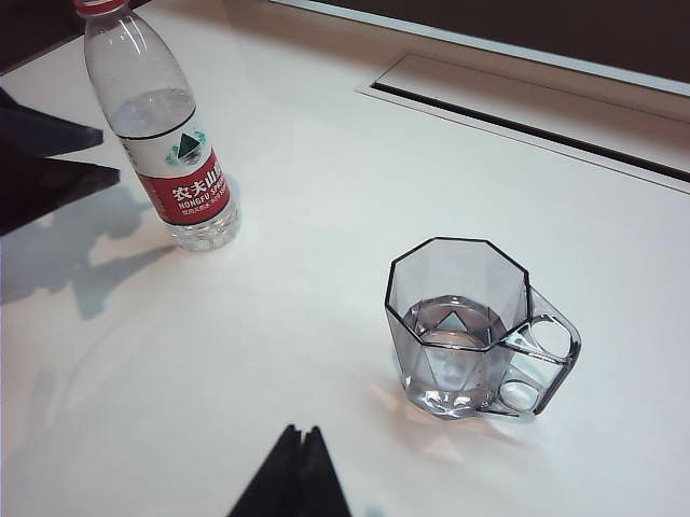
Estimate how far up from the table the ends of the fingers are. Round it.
23 cm
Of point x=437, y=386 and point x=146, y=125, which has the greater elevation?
point x=146, y=125
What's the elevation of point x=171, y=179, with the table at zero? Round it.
9 cm
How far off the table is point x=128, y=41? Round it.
19 cm
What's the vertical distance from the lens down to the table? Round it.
32 cm
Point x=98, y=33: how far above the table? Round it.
19 cm
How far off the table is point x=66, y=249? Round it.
0 cm
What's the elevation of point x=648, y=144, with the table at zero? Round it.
0 cm
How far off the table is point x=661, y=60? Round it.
4 cm
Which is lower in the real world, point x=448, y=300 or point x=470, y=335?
point x=470, y=335
